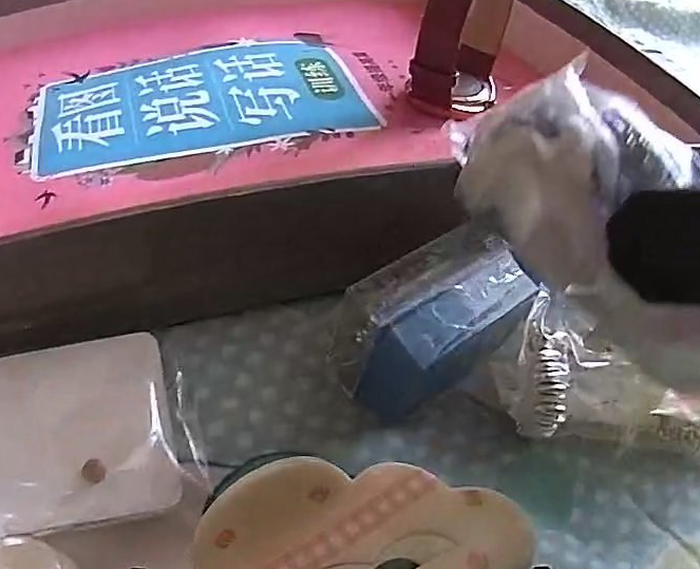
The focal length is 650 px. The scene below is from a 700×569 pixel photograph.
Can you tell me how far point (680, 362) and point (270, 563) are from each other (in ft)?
0.261

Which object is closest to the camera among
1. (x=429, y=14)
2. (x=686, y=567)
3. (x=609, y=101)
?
(x=609, y=101)

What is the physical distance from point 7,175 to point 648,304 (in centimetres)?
19.3

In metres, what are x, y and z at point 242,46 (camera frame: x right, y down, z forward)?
(-0.046, -0.106, 0.271)

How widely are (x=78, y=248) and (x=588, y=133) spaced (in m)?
0.097

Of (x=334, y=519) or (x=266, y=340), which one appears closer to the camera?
(x=334, y=519)

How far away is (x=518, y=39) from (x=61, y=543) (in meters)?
0.288

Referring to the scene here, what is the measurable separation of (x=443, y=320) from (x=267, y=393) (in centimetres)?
4.4

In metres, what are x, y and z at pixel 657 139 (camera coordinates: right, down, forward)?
(0.050, -0.026, 0.098)

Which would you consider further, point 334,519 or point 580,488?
point 580,488

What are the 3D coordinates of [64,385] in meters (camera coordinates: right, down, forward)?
(-0.062, 0.020, 0.131)

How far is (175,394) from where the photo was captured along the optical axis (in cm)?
14.3

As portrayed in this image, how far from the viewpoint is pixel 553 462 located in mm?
143

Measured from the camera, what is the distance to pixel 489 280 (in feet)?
0.479

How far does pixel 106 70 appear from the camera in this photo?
0.259m

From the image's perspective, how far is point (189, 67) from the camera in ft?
0.831

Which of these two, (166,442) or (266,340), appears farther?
(266,340)

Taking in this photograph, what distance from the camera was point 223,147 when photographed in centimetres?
21.2

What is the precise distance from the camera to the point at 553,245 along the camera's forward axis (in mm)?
100

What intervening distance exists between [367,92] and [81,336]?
0.496 feet

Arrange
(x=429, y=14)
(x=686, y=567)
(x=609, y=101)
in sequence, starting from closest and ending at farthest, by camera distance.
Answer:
(x=609, y=101) < (x=686, y=567) < (x=429, y=14)

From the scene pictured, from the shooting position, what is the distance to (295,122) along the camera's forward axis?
226 millimetres

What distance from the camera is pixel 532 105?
0.098 metres
